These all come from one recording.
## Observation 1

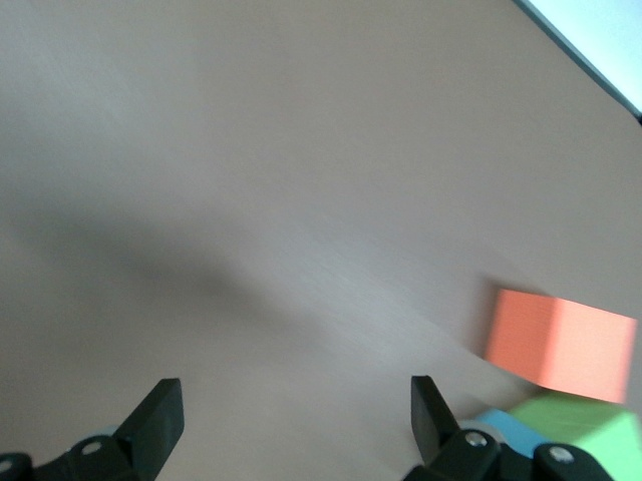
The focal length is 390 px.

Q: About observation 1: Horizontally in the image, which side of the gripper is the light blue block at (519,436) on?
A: right
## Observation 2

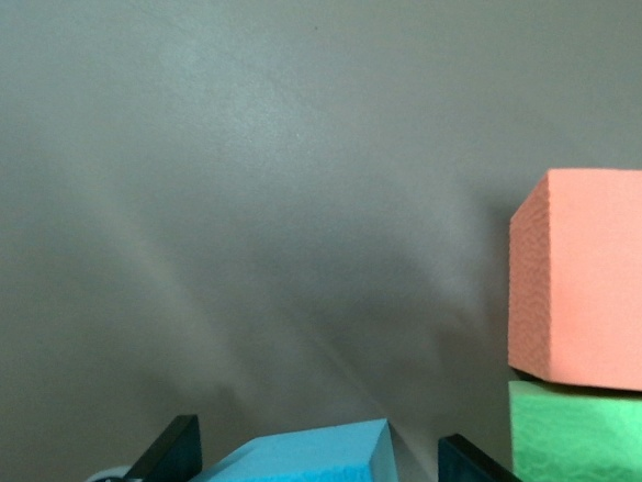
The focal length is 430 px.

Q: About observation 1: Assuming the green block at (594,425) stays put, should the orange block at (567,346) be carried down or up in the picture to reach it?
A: down
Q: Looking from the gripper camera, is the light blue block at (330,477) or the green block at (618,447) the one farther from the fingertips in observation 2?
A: the green block
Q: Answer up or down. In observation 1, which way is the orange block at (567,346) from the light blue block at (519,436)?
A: up
